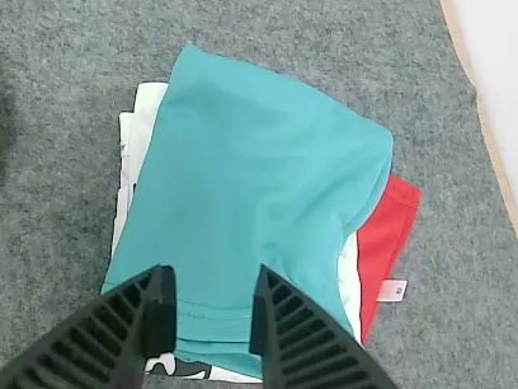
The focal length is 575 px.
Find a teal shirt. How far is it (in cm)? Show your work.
Location: (254, 191)
Opposite edges: (209, 362), (298, 80)
Apparent size = √((298 - 209)² + (362 - 80)²) = 296 px
True size ≈ 16.4 cm
Depth = focal length × true size / apparent size = 575 × 16.4 / 296 = 31.9 cm
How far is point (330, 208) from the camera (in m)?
0.324
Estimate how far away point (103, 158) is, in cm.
34.3
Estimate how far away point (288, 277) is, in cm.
29.7
